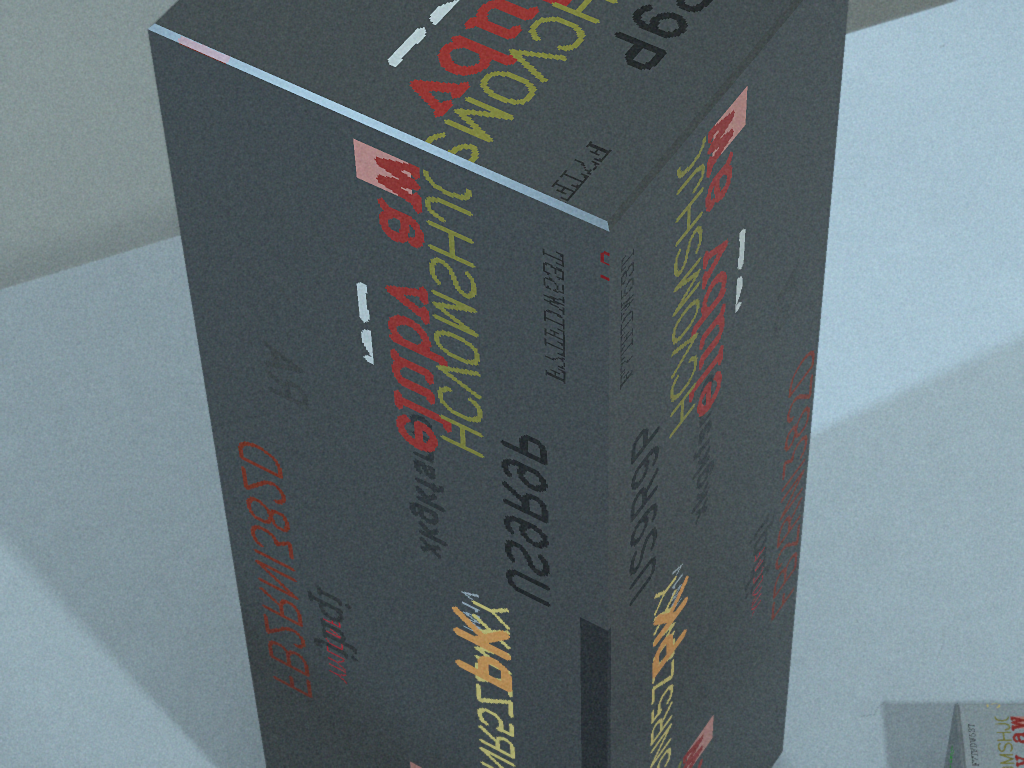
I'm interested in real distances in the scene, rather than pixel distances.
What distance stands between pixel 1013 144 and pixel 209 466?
0.683 feet

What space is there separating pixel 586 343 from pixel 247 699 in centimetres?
21.1

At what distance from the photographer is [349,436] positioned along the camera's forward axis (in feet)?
1.459

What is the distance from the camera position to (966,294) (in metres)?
0.649

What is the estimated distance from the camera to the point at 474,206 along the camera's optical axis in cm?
38.6

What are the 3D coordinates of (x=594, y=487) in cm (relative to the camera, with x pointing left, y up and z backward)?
(-1.2, -1.5, -41.6)

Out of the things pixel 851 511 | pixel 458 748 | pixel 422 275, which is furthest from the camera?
pixel 851 511

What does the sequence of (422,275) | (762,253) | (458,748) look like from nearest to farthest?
(422,275)
(762,253)
(458,748)

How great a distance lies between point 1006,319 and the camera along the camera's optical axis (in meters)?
0.644

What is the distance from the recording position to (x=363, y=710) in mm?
505

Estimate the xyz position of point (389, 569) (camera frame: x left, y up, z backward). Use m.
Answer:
(0.020, -0.030, -0.466)

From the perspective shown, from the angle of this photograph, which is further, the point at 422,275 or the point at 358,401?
the point at 358,401

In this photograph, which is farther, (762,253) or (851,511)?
(851,511)

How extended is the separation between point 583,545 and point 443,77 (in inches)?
3.08

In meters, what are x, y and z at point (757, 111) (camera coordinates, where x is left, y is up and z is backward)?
(-0.035, 0.039, -0.404)

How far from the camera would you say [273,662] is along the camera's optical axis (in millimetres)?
512

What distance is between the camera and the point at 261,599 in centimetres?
49.8

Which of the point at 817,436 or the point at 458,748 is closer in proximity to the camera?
the point at 458,748

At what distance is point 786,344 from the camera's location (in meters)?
0.461

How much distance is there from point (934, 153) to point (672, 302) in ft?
0.943

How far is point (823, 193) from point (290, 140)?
9.2 cm

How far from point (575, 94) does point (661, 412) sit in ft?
0.182

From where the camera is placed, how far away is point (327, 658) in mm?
499
